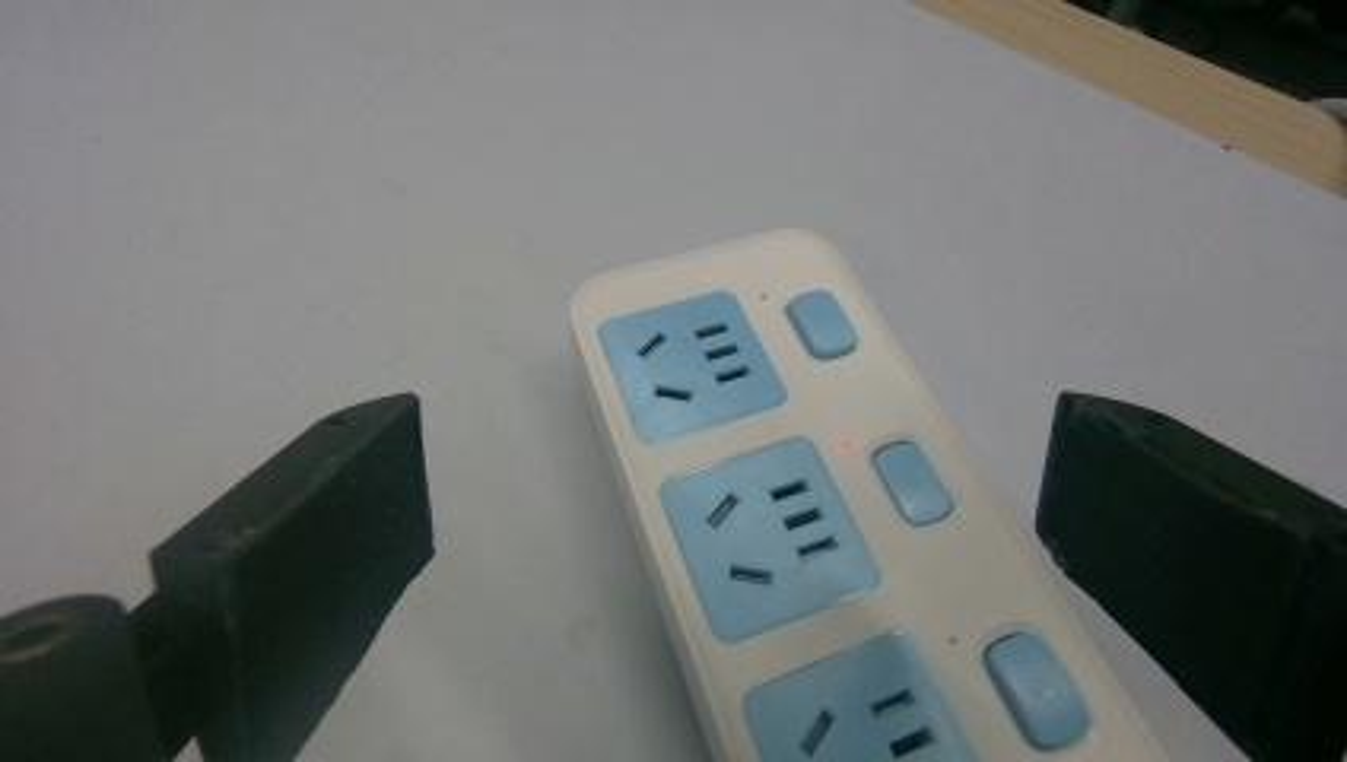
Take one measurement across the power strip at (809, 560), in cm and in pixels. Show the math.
Physical size ≈ 7.1 cm
Edges: (675, 644), (969, 461)
Size in the image = √((969 − 675)² + (644 − 461)²) = 346 px
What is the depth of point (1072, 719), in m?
0.116
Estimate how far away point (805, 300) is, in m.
0.164
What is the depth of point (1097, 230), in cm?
22.3
